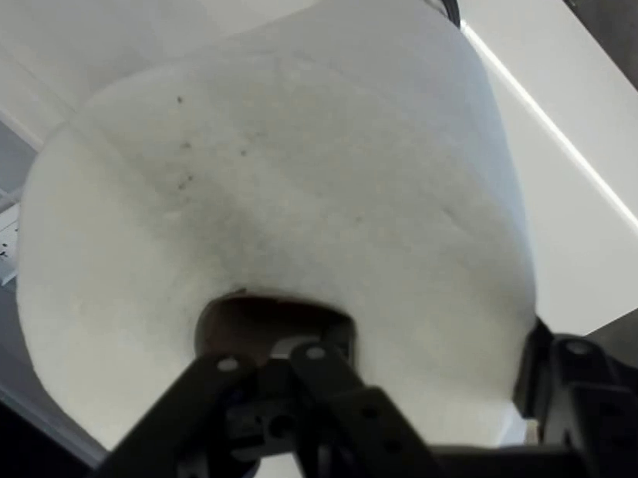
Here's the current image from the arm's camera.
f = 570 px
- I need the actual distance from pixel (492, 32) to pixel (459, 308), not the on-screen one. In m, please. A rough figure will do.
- Around 0.65 meters.
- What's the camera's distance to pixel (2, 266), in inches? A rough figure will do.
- Around 26 inches.
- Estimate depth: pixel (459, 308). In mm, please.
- Around 135 millimeters.
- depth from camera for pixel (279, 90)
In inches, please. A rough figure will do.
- Around 5 inches.
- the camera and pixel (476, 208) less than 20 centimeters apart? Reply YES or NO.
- YES.
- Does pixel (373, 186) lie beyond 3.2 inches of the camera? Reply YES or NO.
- YES.
